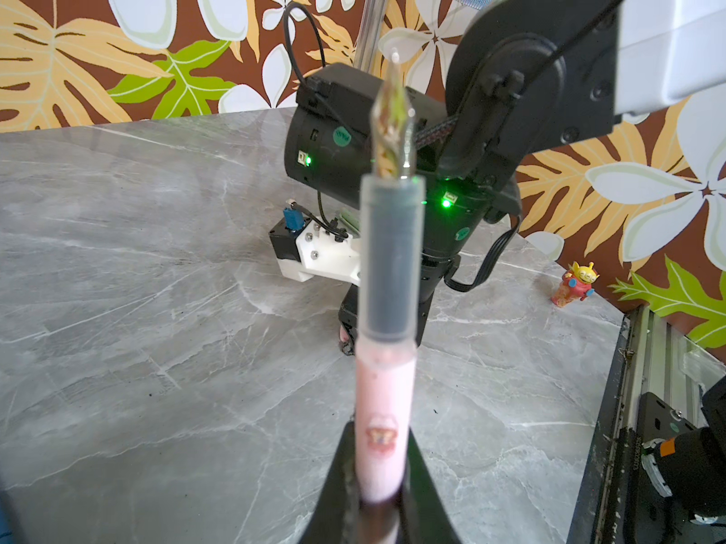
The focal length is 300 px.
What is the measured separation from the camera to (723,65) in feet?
0.343

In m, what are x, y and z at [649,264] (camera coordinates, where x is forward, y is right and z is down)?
(0.492, 0.481, -0.012)

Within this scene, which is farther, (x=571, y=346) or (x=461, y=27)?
(x=461, y=27)

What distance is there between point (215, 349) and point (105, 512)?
0.383ft

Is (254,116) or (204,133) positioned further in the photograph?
(254,116)

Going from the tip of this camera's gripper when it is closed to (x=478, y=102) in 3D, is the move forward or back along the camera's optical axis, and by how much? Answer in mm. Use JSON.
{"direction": "forward", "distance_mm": 30}

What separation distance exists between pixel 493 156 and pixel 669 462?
0.366m

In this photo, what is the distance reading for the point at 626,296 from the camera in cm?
53.2

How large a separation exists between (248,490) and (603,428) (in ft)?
1.236

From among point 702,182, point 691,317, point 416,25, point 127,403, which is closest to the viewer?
point 127,403

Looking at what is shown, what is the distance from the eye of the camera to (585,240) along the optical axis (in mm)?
543

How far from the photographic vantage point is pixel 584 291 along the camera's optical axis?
41.9 centimetres

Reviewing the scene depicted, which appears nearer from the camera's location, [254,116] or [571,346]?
[571,346]

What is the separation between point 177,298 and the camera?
0.308 meters

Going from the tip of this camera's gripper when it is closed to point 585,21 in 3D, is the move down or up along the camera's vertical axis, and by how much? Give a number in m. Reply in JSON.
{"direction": "up", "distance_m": 0.134}

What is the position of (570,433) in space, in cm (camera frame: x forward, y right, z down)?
(32.4, 22.6, 16.4)

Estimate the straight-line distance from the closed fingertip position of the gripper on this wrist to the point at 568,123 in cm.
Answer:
13.8

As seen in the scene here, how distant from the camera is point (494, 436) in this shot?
301 millimetres

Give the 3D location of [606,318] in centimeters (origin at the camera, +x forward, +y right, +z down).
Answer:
(47.1, 38.9, 6.8)

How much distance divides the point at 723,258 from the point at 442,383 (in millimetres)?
477

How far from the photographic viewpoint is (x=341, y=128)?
178mm

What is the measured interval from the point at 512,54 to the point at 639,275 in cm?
58.4

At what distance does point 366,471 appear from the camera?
0.063 meters

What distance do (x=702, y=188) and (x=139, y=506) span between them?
714mm

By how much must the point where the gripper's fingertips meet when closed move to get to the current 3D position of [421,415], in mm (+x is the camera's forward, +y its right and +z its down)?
(201, 54, 80)

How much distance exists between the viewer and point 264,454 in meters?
0.244

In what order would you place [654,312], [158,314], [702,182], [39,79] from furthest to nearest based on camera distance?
[654,312]
[702,182]
[39,79]
[158,314]
